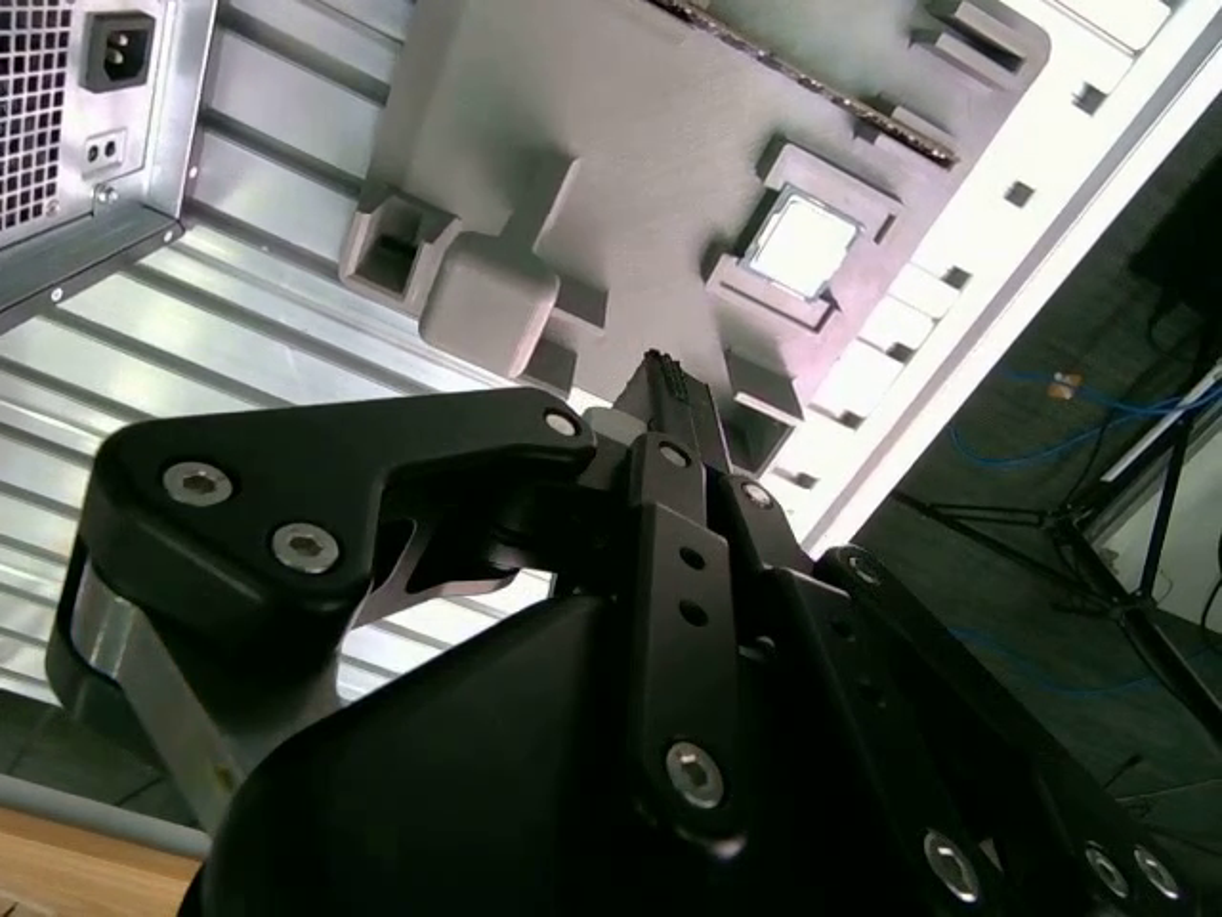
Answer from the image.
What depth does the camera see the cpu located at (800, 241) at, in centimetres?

30.3cm

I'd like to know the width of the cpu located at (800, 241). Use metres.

0.034m

